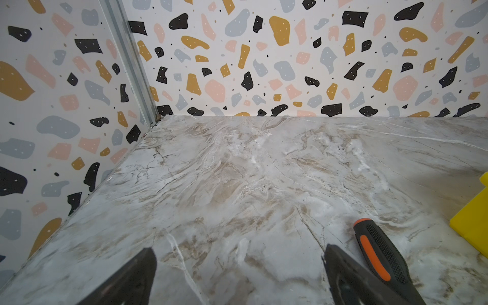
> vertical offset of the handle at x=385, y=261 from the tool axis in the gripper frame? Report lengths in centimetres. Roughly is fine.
Move the gripper 7 cm down.
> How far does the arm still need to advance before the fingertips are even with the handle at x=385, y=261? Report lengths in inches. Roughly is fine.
About 2 in.
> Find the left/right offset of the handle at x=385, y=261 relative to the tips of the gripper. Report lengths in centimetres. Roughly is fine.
Close to 14 cm right.
